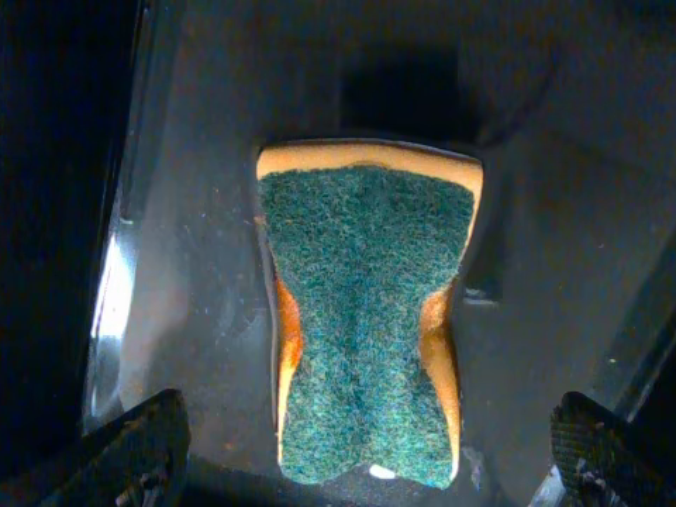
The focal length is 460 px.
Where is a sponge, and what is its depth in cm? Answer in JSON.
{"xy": [369, 203], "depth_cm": 10.8}
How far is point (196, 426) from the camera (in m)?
0.16
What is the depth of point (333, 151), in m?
0.11
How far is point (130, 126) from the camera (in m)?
0.13
